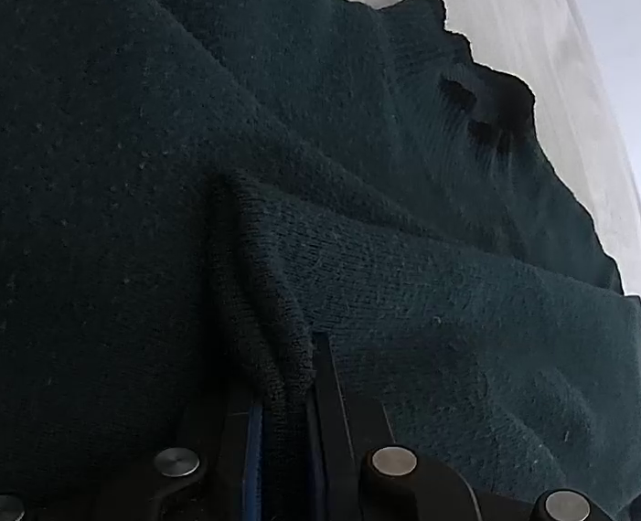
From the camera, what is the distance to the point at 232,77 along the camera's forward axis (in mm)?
129

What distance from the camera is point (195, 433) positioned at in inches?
3.45

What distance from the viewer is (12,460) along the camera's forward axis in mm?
74

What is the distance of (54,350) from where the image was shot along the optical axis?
3.27 inches

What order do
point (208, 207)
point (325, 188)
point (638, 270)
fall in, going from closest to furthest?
1. point (208, 207)
2. point (325, 188)
3. point (638, 270)

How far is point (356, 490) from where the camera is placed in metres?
0.077

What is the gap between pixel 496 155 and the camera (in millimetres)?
249

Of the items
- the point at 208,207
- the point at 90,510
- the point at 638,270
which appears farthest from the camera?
the point at 638,270

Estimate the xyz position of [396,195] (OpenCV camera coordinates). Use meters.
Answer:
(0.024, -0.020, 0.175)

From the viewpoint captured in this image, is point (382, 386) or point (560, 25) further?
point (560, 25)

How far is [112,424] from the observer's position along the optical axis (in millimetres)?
89

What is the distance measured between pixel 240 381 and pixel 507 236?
0.568 feet

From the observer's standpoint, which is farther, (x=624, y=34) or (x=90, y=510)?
(x=624, y=34)

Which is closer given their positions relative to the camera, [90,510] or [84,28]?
[90,510]

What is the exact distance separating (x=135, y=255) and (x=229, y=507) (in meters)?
0.047

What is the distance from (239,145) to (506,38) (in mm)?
311

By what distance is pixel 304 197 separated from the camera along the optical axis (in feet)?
0.448

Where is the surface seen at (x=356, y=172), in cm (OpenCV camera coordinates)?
(1.0, -2.5, 16.0)

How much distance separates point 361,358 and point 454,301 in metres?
0.044

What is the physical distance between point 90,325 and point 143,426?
0.067 ft

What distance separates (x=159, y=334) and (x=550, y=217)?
0.254 metres

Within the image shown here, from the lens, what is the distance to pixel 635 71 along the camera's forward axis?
148.9cm

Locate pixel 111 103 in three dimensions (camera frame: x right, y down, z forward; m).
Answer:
(-0.037, -0.028, 0.093)
